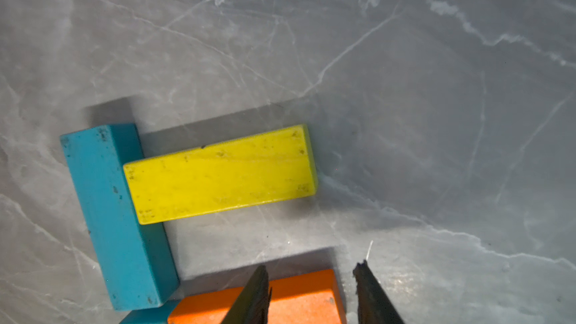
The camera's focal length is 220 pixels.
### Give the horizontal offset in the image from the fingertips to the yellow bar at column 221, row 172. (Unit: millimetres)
left by 43mm

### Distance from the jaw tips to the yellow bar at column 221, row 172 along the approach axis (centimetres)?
2.5cm

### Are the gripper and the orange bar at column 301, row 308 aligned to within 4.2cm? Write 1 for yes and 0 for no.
1

